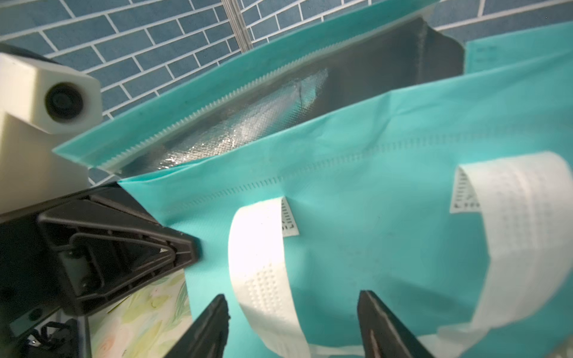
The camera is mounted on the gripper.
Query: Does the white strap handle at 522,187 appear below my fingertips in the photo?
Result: No.
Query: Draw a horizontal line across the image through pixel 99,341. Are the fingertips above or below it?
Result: Above.
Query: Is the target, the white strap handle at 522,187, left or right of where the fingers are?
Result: Right.
